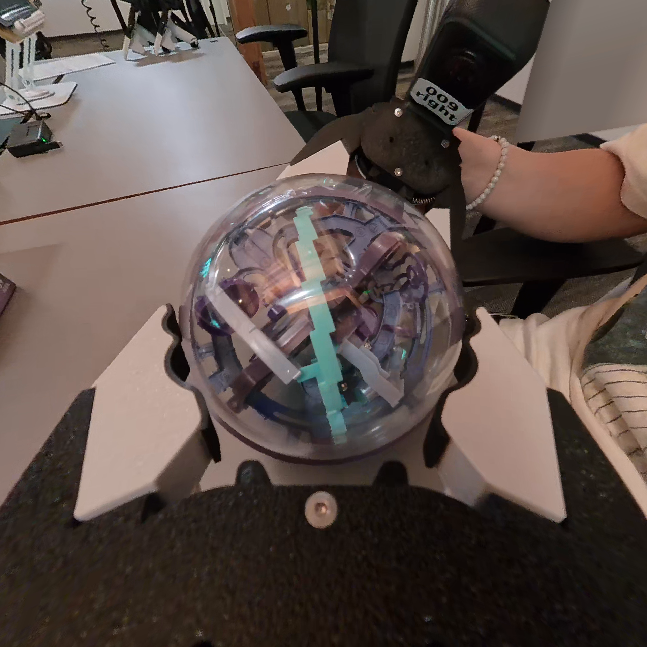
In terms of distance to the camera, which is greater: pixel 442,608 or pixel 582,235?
Probably pixel 582,235.

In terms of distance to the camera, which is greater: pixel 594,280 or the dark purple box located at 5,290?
Probably pixel 594,280.

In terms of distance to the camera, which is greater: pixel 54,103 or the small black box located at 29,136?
Probably pixel 54,103.

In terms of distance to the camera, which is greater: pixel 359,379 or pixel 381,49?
Probably pixel 381,49.

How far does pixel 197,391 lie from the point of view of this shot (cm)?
8 centimeters.

